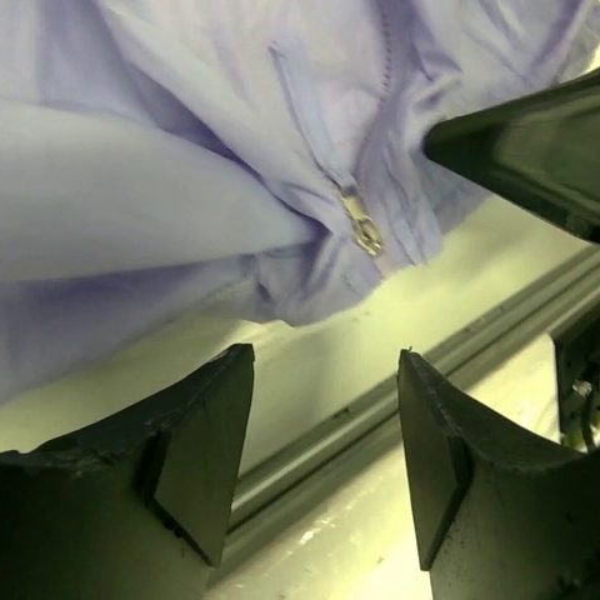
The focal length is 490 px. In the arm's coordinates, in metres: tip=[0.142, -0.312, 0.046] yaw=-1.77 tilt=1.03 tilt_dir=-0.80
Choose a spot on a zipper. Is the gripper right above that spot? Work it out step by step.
Zipper: pixel (290, 55)
Spot straight below the gripper: (256, 343)
Gap right in the picture ≈ 0.005 m
Gap up in the picture ≈ 0.097 m
Picture right, in the arm's axes = (cos(yaw), sin(yaw)) = (cos(-1.77), sin(-1.77)) = (-0.198, -0.980)
Picture up, in the arm's axes = (-sin(yaw), cos(yaw)) = (0.980, -0.198)
Move = gap right · picture right + gap up · picture up = 0.005 · (-0.198, -0.980) + 0.097 · (0.980, -0.198) = (0.094, -0.024) m
Goal = tip + move = (0.142, -0.312) + (0.094, -0.024) = (0.236, -0.336) m
Distance to move = √(0.094² + (-0.024)²) = 0.097 m
Lined up (within 0.02 m)? 0.097 ≥ 0.02, so no
